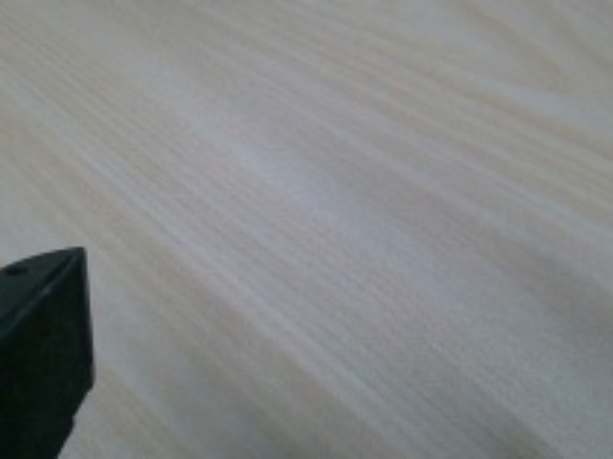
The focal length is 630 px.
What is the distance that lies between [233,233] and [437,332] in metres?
0.05

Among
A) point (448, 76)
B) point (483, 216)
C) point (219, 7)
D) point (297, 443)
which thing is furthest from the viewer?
point (219, 7)

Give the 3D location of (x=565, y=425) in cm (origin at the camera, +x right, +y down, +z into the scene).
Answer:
(5.1, 3.9, 12.6)

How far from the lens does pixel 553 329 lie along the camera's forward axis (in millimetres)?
136

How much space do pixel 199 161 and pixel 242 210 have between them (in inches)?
0.78

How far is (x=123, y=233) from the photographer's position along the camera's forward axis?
155 millimetres

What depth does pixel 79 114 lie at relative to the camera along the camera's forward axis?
17.6 centimetres

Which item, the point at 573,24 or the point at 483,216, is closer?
the point at 483,216

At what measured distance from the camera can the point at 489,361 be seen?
0.438 feet

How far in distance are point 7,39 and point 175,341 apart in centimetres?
11.9

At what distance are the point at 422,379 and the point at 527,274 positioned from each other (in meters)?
0.04

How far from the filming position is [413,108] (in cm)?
17.0

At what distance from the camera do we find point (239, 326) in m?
0.14

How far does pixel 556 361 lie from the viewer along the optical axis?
13.3 centimetres

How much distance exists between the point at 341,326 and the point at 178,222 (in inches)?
1.91

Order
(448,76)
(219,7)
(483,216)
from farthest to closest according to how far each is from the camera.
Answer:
(219,7)
(448,76)
(483,216)

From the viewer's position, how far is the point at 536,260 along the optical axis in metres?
0.14

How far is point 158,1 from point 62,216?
0.265ft

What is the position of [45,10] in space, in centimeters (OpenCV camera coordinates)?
(-8.4, -7.0, 20.0)

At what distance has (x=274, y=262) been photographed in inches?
5.85

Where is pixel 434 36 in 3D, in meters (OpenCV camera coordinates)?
(0.037, -0.056, 0.183)

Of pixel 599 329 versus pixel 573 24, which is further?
pixel 573 24

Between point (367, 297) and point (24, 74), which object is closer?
point (367, 297)
